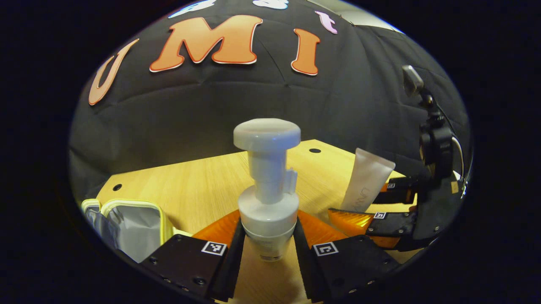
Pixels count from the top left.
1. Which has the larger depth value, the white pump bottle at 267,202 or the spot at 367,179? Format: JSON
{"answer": "spot at 367,179"}
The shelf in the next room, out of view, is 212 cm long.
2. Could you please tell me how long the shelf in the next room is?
212 cm
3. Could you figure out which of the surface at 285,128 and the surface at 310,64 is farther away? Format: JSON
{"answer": "surface at 310,64"}
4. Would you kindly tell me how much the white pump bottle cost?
I can't tell from the photo.
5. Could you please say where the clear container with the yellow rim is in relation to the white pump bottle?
It is to the left of the white pump bottle.
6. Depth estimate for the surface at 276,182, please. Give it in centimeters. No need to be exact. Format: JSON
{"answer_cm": 9}
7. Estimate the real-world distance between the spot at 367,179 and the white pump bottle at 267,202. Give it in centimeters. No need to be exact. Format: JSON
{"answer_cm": 15}
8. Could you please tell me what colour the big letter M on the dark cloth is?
Orange
